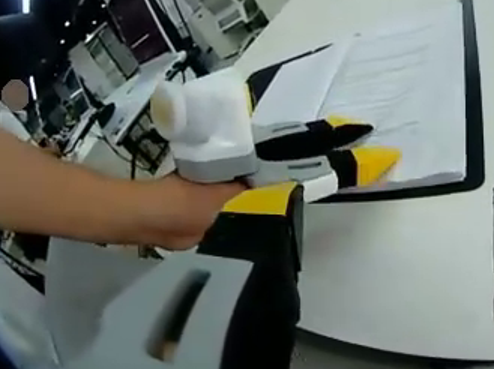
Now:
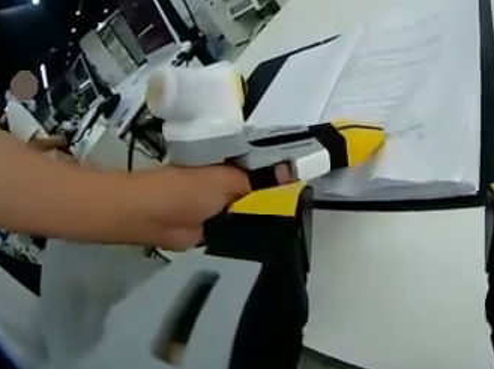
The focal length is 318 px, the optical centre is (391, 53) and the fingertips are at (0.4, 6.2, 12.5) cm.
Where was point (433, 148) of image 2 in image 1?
[423, 144]
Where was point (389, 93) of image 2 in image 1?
[381, 96]
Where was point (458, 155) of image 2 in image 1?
[447, 149]
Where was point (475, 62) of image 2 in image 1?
[459, 65]
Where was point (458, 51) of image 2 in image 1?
[445, 57]
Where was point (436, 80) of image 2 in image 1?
[425, 83]
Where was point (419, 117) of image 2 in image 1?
[410, 117]
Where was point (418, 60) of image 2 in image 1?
[407, 66]
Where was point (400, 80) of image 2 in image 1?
[390, 84]
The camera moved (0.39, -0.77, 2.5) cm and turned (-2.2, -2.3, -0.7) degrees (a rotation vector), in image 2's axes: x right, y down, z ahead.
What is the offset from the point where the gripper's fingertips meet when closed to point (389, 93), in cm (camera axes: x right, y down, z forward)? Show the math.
Match in image 1: (381, 96)
Lens distortion: small
Corrected for the turn = (381, 96) rotated by (2.2, 2.3, 0.7) degrees = (393, 84)
Parallax in y = 84 − 93 = -9 px, too small to triangulate
Estimated depth ≈ 33.9 cm
Right of the camera = (x − centre x) × depth ÷ focal length = (389 − 391) × 33.9 ÷ 318 = -0.2 cm
Down from the camera = (y − centre y) × depth ÷ focal length = (93 − 53) × 33.9 ÷ 318 = 4.3 cm
From the fingertips = (right, down, depth) − fingertips = (-0.2, 4.3, 33.9) − (0.4, 6.2, 12.5) = (-0.6, -1.9, 21.4) cm
Would the fingertips close on that exact spot? no
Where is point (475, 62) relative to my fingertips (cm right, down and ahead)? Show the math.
Match in image 1: (459, 65)
Lens distortion: small
Corrected for the turn = (459, 65) rotated by (2.2, 2.3, 0.7) degrees = (472, 54)
Parallax in y = 54 − 62 = -8 px, too small to triangulate
Estimated depth ≈ 31.6 cm
Right of the camera ≈ 8.6 cm
Down from the camera ≈ 0.9 cm
From the fingertips = (right, down, depth) − fingertips = (8.6, 0.9, 31.6) − (0.4, 6.2, 12.5) = (8.2, -5.3, 19.1) cm
Would the fingertips close on that exact spot? no
